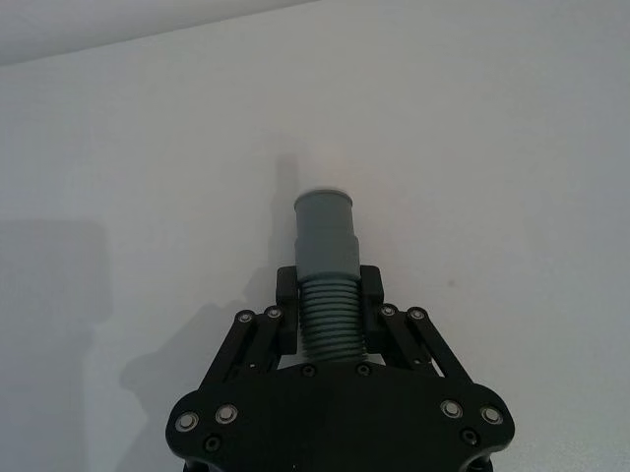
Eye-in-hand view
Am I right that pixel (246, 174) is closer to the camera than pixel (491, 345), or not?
No
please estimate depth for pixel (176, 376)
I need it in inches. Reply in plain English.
Close to 6.3 inches.
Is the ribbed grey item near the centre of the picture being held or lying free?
Held between two jaws
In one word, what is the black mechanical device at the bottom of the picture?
Gripper
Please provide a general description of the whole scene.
A black robotic gripper holds a grey-green cylindrical item with a smooth end and a ribbed lower section. Behind it is a plain, pale surface with soft shadows on the left. The rest of the scene is largely empty.
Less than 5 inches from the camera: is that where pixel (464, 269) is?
No
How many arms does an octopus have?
An octopus has eight arms.
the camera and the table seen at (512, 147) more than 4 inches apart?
Yes
